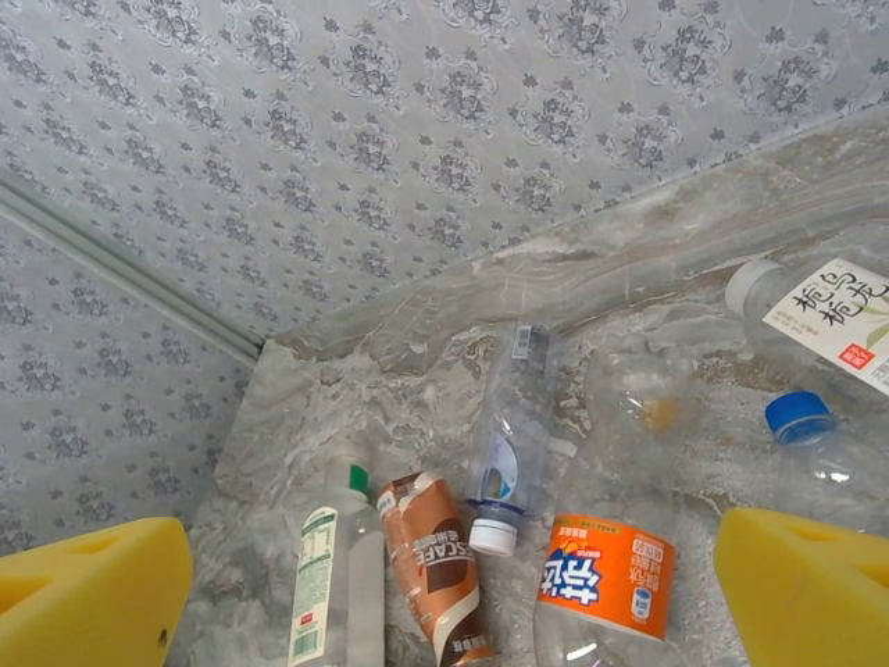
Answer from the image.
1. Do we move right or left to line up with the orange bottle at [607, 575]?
right
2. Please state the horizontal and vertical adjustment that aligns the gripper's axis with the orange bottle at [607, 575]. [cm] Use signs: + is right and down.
(8.4, 16.2)
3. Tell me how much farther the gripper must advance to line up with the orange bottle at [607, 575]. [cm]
13.1
